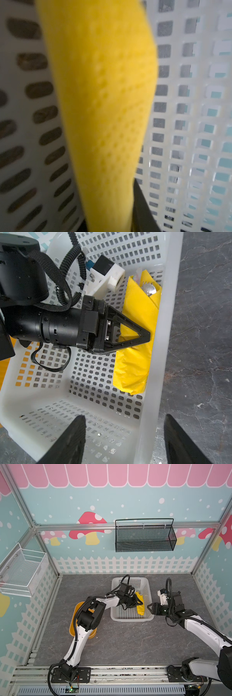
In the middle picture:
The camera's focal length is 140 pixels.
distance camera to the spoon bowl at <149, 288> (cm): 23.9
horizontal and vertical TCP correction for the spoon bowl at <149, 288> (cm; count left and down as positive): (-4.9, -6.7)
